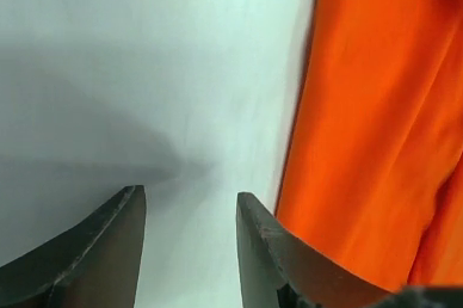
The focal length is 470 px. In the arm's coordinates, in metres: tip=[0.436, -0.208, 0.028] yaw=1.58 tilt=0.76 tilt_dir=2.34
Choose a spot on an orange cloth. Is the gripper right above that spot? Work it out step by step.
Orange cloth: pixel (451, 16)
Spot straight below the gripper: (170, 187)
Error right in the picture ≈ 0.134 m
Error up in the picture ≈ 0.049 m
Picture right, in the arm's axes = (cos(yaw), sin(yaw)) = (cos(1.58), sin(1.58)) = (-0.009, 1.000)
Picture up, in the arm's axes = (-sin(yaw), cos(yaw)) = (-1.000, -0.009)
Move = error right × picture right + error up × picture up = 0.134 × (-0.009, 1.000) + 0.049 × (-1.000, -0.009) = (-0.050, 0.134) m
Goal = tip + move = (0.436, -0.208) + (-0.050, 0.134) = (0.386, -0.074) m
Distance to move = √((-0.050)² + 0.134²) = 0.143 m
Lined up (within 0.02 m)? 0.143 ≥ 0.02, so no
